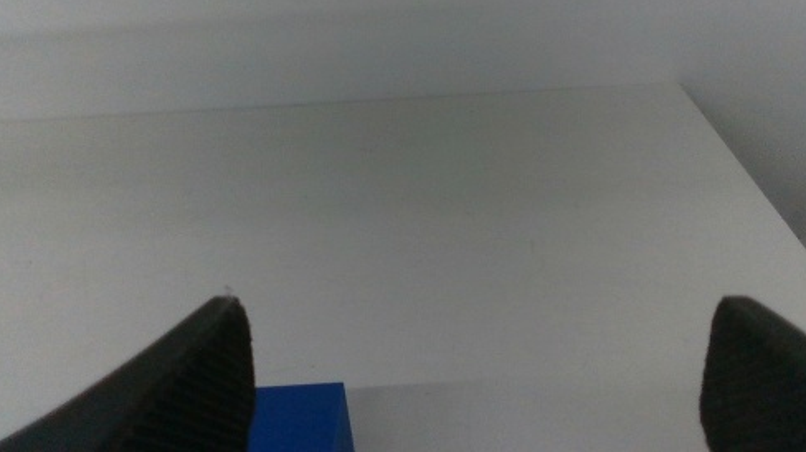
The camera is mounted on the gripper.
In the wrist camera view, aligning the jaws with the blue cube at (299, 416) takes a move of 5.7 centimeters left and 11.2 centimeters down.
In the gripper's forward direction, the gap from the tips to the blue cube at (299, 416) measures 12.4 centimeters.
